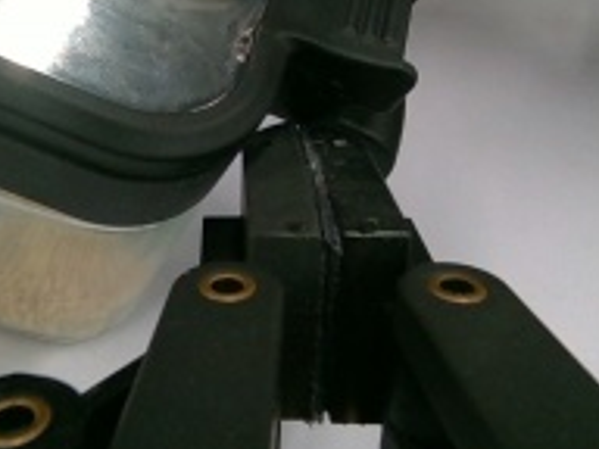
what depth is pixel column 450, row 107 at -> 222 millimeters.
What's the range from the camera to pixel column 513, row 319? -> 72 millimeters.
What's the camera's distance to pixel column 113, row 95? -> 77 millimeters.
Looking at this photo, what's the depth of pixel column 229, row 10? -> 89 millimeters.
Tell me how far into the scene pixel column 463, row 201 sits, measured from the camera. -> 207 millimeters.
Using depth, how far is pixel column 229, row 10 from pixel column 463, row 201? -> 133 millimeters.
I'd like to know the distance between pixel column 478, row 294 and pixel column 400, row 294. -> 8 millimeters.
